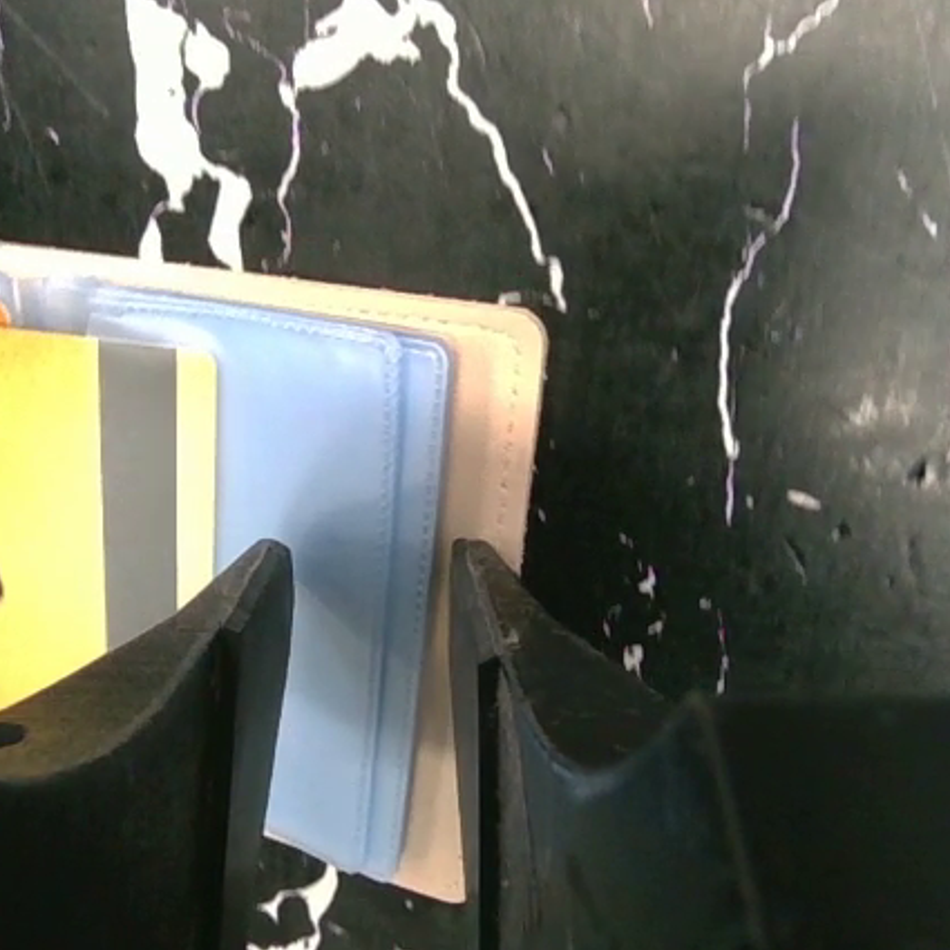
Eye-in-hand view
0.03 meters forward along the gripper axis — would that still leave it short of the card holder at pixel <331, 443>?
no

